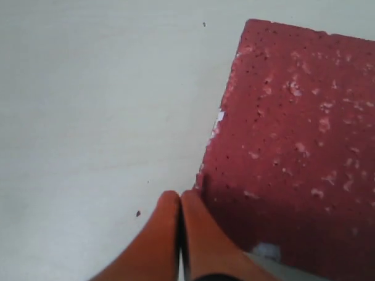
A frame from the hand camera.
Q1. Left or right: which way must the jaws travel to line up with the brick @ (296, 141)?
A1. right

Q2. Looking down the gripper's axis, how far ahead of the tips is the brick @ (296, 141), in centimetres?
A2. 2.2 cm

